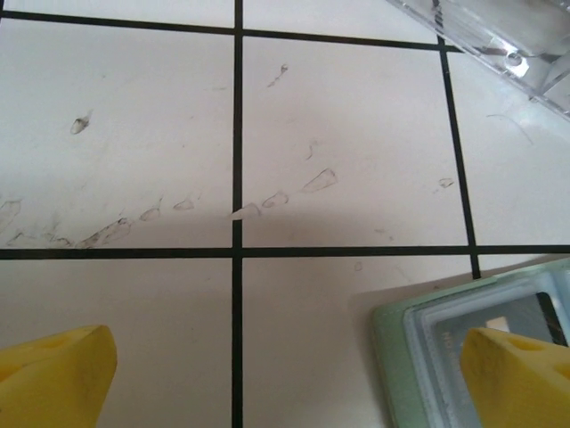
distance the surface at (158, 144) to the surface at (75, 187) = 35 millimetres.
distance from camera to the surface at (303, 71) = 159 millimetres.
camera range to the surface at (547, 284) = 147 millimetres.
